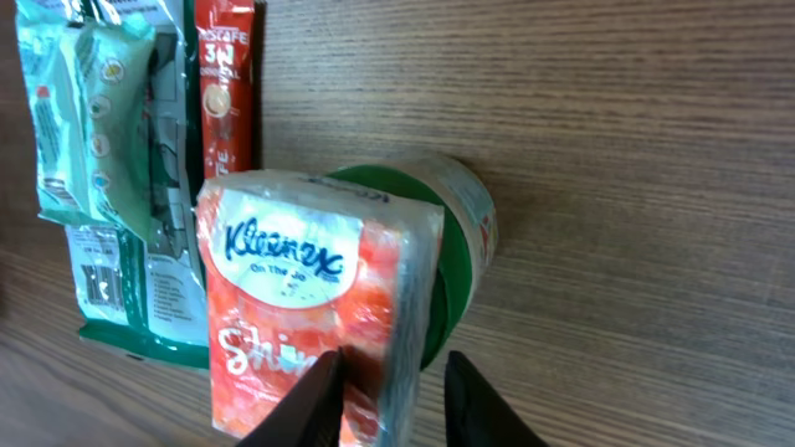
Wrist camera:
Tell me the along-axis distance from the gripper's tips to the round green-lidded tub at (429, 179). Answer in cm. -> Roughly 5.0 cm.
Left or right of the gripper: the round green-lidded tub? -> Pretty sure it's right.
I want to point straight at the round green-lidded tub. In my camera view, up or down? -> Up, in the image.
